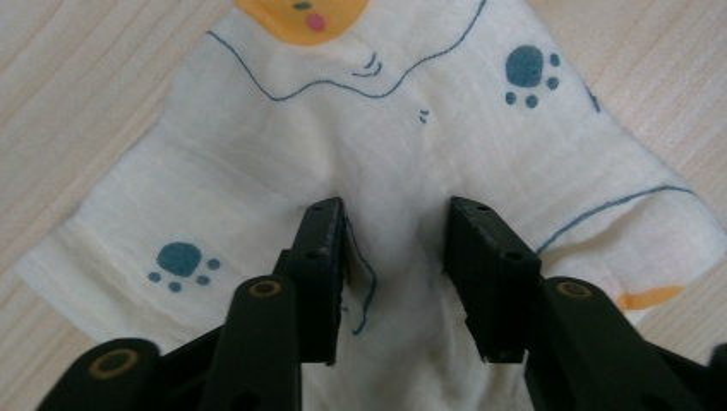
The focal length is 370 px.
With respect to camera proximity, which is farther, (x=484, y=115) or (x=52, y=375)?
(x=52, y=375)

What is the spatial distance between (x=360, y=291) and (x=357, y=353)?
1.7 centimetres

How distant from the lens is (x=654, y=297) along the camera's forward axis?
96 millimetres

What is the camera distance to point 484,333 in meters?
0.075

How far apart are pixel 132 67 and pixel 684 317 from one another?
185 mm

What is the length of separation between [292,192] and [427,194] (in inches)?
1.34

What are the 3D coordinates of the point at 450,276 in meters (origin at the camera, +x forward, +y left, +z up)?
(0.094, -0.022, -0.018)

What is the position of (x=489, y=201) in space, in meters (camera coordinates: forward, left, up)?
(0.094, -0.032, 0.001)

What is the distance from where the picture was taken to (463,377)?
0.324ft

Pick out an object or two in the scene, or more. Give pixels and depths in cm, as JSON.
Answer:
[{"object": "cloth", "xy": [403, 144], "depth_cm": 9.1}]

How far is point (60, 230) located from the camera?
4.48 inches

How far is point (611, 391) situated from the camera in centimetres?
4.7

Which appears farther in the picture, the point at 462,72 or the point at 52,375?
the point at 52,375

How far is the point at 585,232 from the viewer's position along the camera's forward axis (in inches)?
3.69

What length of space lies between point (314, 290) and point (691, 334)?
125mm

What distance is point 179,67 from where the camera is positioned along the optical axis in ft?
0.352

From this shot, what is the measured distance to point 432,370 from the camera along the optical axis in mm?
99
